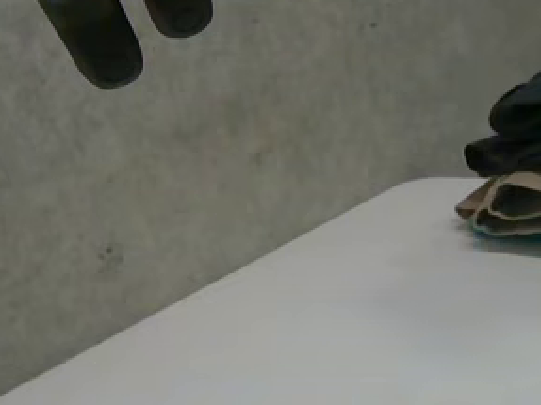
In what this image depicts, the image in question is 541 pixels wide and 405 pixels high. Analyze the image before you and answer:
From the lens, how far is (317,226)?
2.950 ft

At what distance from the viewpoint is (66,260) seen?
70.6 cm

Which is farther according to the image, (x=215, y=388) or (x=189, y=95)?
(x=189, y=95)

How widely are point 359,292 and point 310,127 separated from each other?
11.28 inches

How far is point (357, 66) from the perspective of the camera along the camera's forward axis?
3.067 ft

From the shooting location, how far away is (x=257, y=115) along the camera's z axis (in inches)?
32.98

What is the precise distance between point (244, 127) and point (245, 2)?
0.435 feet

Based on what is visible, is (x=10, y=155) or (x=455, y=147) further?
(x=455, y=147)

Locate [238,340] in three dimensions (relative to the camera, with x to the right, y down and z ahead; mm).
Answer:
(-25, 116, 632)

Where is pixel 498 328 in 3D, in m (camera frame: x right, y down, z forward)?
(0.165, 0.091, 0.515)

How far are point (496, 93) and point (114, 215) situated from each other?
666 mm

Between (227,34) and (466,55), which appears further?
(466,55)

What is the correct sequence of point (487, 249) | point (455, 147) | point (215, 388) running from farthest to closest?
1. point (455, 147)
2. point (487, 249)
3. point (215, 388)

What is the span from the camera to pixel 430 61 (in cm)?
102.8

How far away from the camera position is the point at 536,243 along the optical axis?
64.4 centimetres

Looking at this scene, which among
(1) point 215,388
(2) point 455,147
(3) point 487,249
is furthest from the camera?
(2) point 455,147

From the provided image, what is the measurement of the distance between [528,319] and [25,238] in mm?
433

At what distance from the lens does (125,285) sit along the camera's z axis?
0.742m

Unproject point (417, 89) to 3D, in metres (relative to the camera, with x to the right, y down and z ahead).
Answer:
(0.203, -0.156, 1.012)

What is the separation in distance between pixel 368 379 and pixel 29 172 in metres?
0.359

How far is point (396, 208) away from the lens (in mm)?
878

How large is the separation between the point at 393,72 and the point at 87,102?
1.390ft

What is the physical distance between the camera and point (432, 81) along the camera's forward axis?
1.033 m
